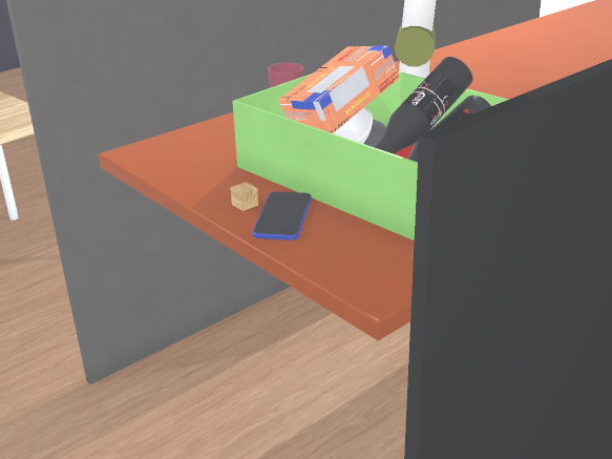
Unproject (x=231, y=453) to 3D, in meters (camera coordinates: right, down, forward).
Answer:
(-0.162, 0.487, 1.706)

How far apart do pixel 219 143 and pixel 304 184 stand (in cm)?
27.5

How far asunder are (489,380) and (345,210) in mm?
339

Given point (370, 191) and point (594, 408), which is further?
point (594, 408)

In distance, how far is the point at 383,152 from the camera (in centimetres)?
109.9

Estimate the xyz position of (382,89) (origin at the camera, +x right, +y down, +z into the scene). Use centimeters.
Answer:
(12.9, -23.5, 131.6)

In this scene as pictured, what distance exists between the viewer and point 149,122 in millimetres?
1767

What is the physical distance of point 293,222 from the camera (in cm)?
116.1

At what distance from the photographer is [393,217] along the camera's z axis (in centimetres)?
113.3

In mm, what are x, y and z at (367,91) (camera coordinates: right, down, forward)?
(102, -227, 1293)

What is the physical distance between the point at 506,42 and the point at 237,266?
908 millimetres

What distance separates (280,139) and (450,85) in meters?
0.28

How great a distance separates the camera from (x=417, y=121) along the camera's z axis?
1191mm

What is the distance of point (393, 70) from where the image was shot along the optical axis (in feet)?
4.35

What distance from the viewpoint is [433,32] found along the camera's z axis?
156.0 cm

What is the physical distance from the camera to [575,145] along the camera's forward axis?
95.2cm

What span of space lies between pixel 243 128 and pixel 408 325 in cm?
97.3

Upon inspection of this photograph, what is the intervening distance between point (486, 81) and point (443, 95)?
1.822ft

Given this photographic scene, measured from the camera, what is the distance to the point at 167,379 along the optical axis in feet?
6.33
